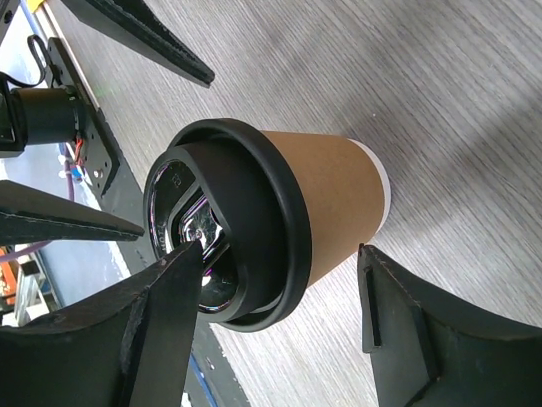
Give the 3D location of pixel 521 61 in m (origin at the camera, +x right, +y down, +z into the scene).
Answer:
(0.100, -0.057, 0.151)

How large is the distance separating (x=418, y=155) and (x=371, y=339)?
0.102 m

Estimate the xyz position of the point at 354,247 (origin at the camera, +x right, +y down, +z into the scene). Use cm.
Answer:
(3.8, 2.0, 17.5)

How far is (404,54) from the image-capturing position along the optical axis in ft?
0.606

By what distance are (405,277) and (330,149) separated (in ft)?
0.277

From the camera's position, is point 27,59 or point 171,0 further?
point 27,59

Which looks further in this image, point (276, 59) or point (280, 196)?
point (276, 59)

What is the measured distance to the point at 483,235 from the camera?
0.572 feet

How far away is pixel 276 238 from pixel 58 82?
470 millimetres

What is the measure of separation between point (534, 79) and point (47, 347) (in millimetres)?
178

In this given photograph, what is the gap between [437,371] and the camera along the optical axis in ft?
0.230

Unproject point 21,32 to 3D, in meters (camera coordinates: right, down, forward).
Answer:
(-0.366, -0.251, 0.586)

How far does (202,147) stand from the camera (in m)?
0.144

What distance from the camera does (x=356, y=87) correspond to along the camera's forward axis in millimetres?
207

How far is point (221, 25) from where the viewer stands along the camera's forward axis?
0.274 m

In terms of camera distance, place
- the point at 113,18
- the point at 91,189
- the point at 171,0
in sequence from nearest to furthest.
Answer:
the point at 113,18, the point at 171,0, the point at 91,189

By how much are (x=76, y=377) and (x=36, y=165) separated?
2.328 ft

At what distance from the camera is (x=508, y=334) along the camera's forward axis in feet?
0.203

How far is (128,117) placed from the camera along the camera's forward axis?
399 millimetres

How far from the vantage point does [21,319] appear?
0.888 meters

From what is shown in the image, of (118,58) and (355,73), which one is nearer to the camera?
(355,73)

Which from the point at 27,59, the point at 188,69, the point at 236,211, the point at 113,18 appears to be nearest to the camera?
the point at 236,211

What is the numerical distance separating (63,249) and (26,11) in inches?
13.84
